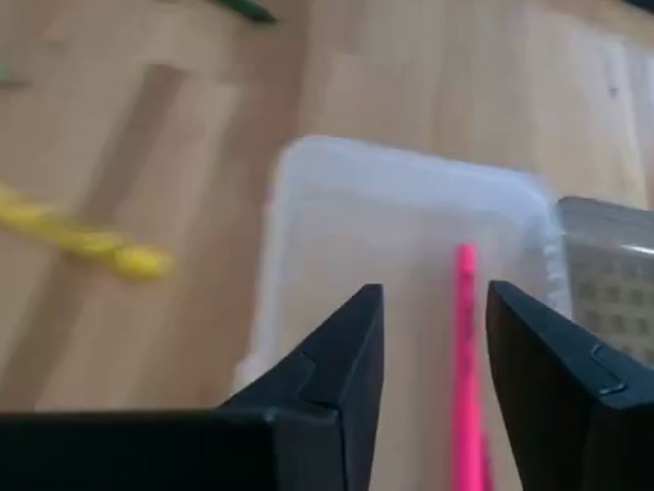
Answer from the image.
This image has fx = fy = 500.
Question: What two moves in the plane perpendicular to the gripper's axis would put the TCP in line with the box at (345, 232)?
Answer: Left by 1.2 inches, down by 1.3 inches.

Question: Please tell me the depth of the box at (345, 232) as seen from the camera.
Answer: About 9.2 inches.

